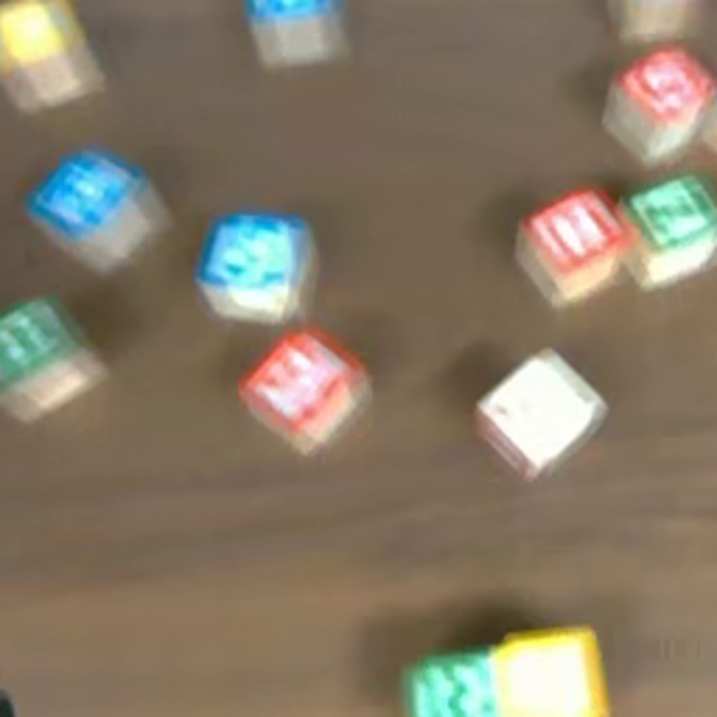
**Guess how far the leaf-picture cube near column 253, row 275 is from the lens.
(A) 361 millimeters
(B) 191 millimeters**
A

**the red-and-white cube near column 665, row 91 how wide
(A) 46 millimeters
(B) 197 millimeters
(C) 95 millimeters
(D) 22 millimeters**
A

